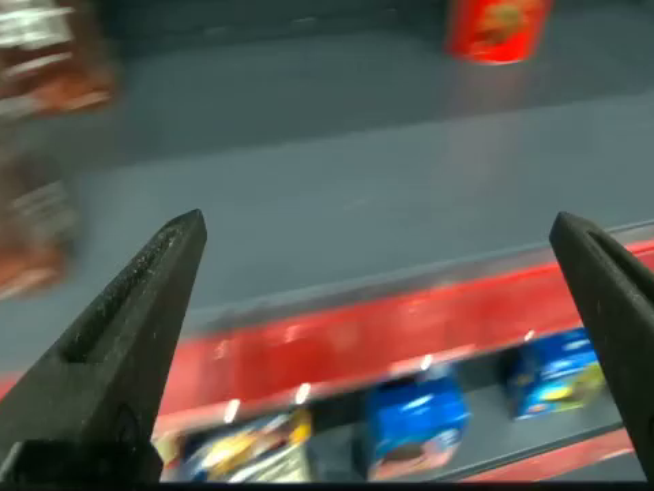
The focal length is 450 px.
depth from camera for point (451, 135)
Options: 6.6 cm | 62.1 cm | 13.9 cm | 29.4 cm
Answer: 29.4 cm
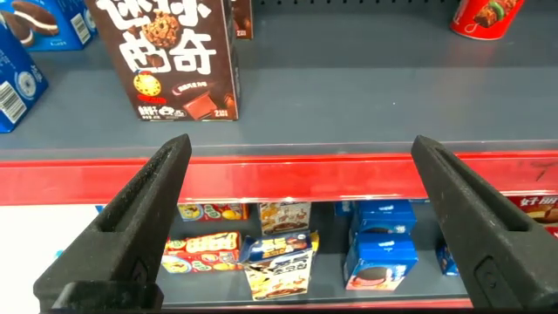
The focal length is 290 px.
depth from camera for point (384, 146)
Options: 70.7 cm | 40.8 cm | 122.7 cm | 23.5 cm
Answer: 23.5 cm
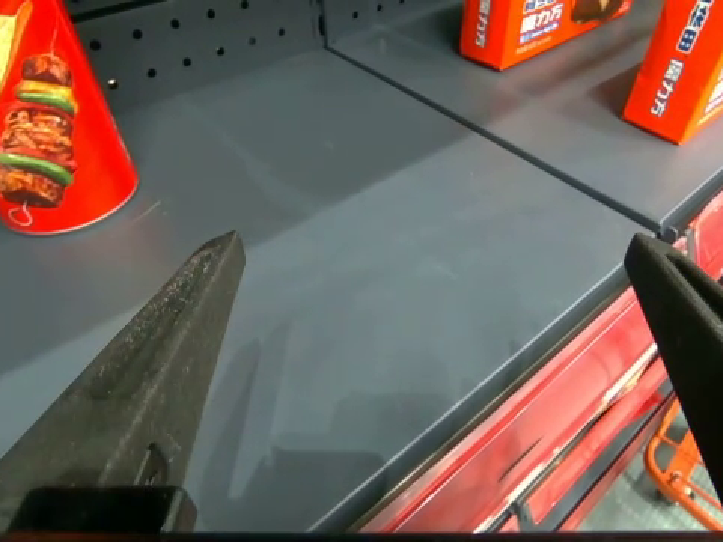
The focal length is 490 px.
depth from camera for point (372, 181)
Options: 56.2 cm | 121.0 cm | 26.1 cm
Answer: 26.1 cm
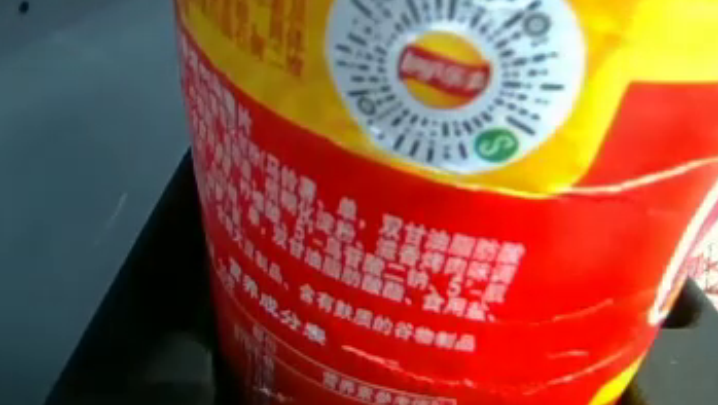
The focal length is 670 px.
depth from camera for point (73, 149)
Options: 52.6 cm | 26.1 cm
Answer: 26.1 cm
